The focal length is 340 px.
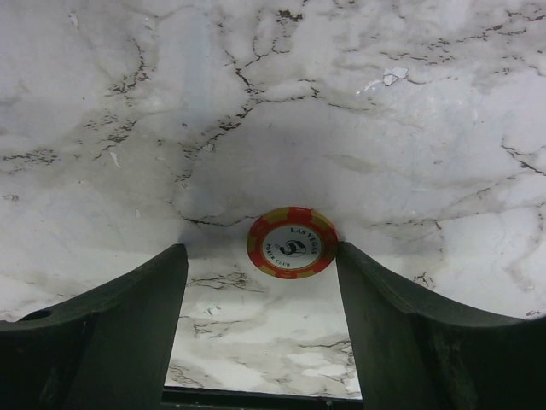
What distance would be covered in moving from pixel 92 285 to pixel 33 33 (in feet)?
0.38

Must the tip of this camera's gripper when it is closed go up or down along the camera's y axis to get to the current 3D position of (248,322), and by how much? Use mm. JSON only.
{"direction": "down", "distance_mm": 44}

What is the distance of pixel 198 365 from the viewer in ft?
0.69

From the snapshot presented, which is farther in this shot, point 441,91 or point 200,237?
point 200,237

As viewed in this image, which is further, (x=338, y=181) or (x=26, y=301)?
(x=26, y=301)

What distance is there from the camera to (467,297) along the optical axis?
17.0 cm

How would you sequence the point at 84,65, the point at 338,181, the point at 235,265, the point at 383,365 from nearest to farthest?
the point at 383,365, the point at 84,65, the point at 338,181, the point at 235,265

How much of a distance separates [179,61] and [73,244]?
9.9 centimetres

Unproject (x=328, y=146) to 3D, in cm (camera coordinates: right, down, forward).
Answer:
(1.9, -2.2, 12.1)

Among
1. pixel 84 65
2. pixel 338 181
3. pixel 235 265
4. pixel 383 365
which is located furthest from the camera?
pixel 235 265

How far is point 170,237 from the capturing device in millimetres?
147

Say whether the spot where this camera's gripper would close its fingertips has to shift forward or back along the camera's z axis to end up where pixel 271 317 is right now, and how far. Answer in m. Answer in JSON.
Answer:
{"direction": "forward", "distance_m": 0.032}

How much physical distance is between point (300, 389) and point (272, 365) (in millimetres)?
38

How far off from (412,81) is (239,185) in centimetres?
7.1

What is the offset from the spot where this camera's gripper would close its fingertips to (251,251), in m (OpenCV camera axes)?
(-0.005, 0.000, 0.000)

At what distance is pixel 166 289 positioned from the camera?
4.62 inches

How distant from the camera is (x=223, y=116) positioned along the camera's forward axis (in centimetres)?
11.5

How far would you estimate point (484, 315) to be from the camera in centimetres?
7.1

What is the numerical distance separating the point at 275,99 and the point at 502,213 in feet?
0.35

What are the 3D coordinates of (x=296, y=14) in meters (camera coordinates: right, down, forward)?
(0.006, -0.056, 0.097)

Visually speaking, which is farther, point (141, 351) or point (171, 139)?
point (171, 139)

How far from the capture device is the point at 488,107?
0.11 meters

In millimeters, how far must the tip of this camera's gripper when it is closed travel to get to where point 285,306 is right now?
43

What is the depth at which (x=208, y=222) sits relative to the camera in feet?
0.47

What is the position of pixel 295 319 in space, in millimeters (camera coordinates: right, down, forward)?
(11, 61, 181)

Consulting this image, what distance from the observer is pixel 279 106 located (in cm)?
11.3

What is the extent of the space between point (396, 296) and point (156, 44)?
10.0 cm
